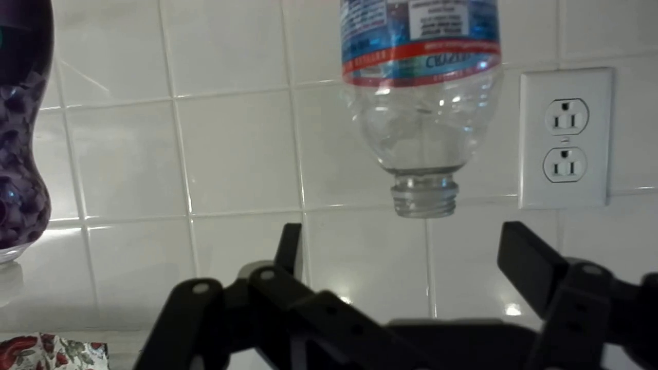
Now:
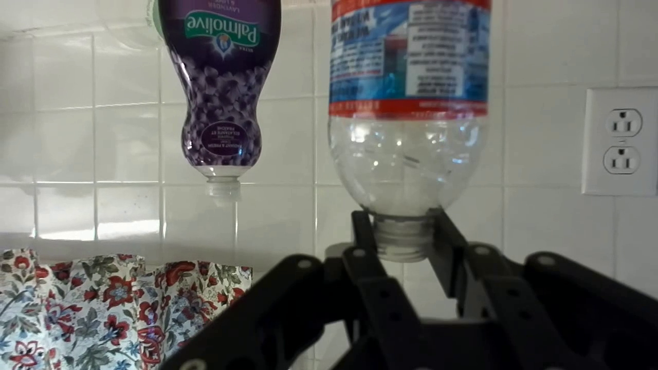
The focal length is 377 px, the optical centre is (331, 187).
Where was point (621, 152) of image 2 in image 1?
[564, 154]
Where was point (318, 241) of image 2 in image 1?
hidden
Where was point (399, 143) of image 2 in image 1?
moved
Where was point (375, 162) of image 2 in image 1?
moved
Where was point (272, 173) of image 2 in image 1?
[132, 205]
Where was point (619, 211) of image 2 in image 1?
[563, 227]
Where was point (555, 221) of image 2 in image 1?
[489, 244]
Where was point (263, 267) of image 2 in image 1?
[138, 324]
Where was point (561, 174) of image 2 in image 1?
[493, 186]
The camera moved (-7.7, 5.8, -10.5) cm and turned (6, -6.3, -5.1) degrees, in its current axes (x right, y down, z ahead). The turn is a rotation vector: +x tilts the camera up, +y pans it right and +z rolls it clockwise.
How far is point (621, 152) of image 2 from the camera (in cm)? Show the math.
Match in image 1: (564, 154)
Lens distortion: small
With the camera's turn undone = (564, 154) rotated by (-6, 6.3, 5.1) degrees = (626, 217)
Shift in y = 217 - 152 = 65 px
Pixels from centre = 217 - 187 = 30 px
Depth = (focal length · move down - pixels from centre · move ahead) / shift = (377 · 5.8 - 30 · (-10.5)) / 65 = (2186.6 - (-315)) / 65 = 2501.6 / 65 = 38.5 cm
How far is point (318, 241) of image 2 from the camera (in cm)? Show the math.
Match in image 1: hidden, so can't triangulate
Depth by eye ≈ 46.7 cm
